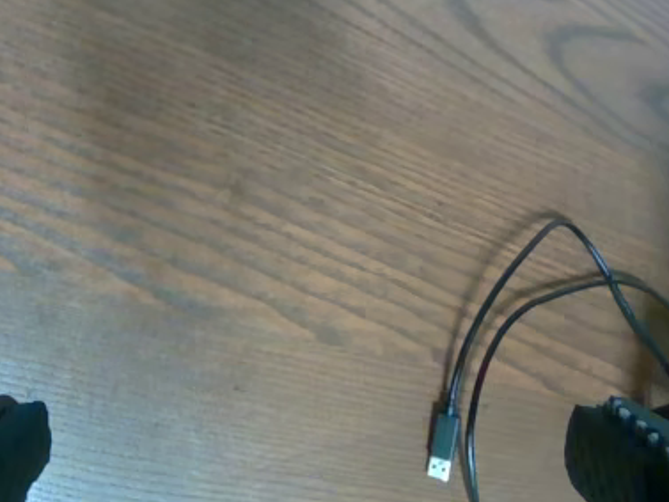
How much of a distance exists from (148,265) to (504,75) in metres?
0.273

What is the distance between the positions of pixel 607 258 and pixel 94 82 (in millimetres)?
369

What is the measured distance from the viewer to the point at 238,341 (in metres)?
0.317

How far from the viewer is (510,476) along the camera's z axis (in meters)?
0.390

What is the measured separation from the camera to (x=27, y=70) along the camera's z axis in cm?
27.7

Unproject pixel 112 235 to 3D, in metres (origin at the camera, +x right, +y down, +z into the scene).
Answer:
(-0.114, -0.008, 0.292)

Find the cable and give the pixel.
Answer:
(508,323)

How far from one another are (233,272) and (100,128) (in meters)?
0.103

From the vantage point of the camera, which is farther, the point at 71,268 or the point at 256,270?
the point at 256,270

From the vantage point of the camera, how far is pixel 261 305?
12.74 inches

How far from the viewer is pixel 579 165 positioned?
42.7 cm

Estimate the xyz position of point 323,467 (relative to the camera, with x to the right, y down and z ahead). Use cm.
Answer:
(-0.7, 12.4, 33.6)

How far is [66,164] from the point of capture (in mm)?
284

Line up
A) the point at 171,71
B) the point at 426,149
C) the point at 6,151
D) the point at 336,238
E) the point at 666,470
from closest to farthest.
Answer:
1. the point at 666,470
2. the point at 6,151
3. the point at 171,71
4. the point at 336,238
5. the point at 426,149

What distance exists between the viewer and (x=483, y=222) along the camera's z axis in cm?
38.9

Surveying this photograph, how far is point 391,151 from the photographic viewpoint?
0.361 metres

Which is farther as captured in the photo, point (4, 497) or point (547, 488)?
point (547, 488)

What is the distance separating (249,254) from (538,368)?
0.717 ft
